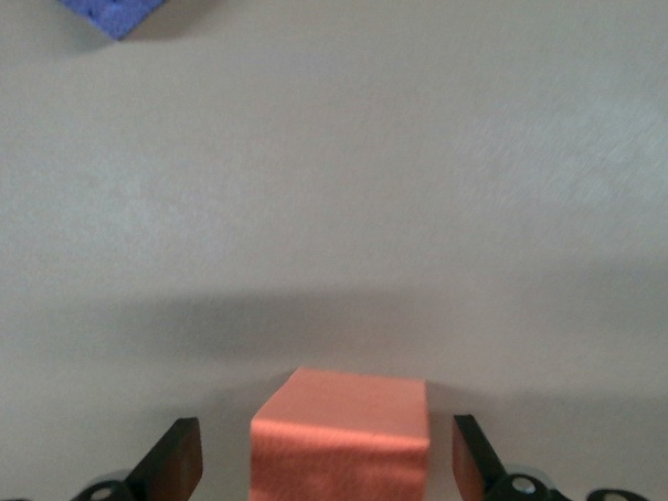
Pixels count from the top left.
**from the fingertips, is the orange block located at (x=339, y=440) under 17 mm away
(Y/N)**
N

